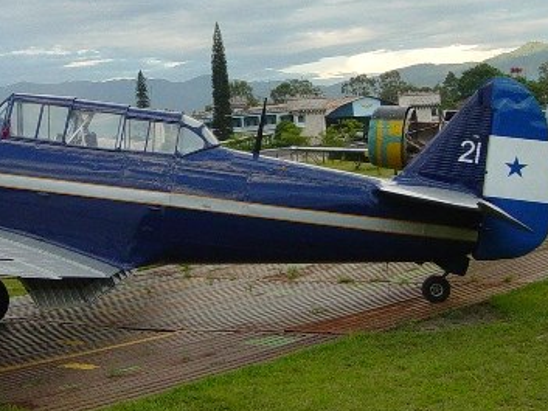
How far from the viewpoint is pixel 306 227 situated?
892 cm

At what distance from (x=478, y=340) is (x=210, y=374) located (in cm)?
245

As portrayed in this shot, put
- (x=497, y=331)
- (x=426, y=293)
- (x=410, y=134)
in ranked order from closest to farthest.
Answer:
(x=497, y=331) < (x=426, y=293) < (x=410, y=134)

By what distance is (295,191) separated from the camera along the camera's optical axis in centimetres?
892

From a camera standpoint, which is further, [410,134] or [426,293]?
[410,134]

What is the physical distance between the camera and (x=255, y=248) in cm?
900

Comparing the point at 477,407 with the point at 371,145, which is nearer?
the point at 477,407

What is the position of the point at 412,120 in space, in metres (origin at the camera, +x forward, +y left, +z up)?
(17.51, -2.89, 1.81)

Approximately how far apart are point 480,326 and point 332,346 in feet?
4.94

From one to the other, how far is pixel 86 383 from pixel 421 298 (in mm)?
4468

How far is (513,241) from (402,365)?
102 inches

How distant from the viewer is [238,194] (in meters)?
8.94

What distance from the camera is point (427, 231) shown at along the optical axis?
902 cm

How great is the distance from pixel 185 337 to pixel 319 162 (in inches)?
1243

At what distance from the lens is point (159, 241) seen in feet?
29.5

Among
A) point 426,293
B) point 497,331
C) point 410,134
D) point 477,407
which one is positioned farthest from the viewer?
point 410,134

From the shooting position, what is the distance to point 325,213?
29.2 ft

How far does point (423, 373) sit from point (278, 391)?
1.17 metres

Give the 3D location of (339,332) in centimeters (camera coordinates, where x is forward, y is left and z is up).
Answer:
(874, -67, -132)

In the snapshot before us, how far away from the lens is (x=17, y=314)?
1056cm

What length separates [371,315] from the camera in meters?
9.45

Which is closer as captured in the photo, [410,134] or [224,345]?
[224,345]

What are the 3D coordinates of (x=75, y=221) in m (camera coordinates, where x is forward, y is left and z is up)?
(8.96, 2.21, -0.18)
